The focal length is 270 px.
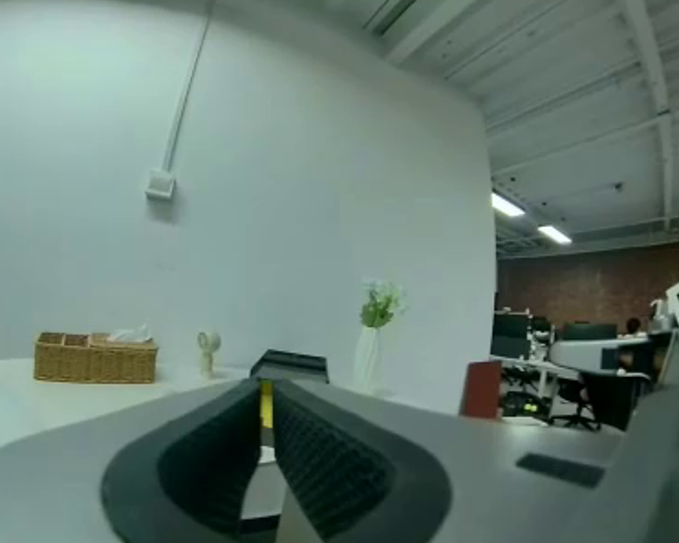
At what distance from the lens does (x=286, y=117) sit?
1.044 m

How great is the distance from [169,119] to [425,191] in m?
1.287

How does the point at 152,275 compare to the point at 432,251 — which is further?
the point at 432,251

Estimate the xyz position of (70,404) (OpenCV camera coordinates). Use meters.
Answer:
(-0.514, 0.296, 0.367)

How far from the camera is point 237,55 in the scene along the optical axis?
0.927 meters

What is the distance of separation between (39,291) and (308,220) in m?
1.003

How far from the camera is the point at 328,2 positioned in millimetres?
1178

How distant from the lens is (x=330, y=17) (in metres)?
1.230

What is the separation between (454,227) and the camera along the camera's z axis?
5.252 ft

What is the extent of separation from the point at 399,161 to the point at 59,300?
1.581 m

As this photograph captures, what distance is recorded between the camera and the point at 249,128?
954mm

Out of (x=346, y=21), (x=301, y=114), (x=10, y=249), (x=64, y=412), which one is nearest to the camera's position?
(x=64, y=412)

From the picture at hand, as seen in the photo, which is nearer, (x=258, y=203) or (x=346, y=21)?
(x=258, y=203)

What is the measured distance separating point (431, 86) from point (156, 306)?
2016 millimetres

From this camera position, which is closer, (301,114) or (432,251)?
(301,114)

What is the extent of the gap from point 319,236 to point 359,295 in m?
0.307

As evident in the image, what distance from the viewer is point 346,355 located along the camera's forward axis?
116.0 centimetres

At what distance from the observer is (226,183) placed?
90.0cm

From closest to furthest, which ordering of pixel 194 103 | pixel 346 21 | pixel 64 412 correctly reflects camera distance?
pixel 64 412
pixel 194 103
pixel 346 21

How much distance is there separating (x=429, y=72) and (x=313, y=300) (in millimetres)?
1746

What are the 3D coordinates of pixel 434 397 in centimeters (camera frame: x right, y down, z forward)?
(52.6, 67.5, 146.9)

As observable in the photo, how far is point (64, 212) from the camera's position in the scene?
1.945ft

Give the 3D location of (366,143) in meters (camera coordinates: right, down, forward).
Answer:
(0.152, -0.613, 1.274)
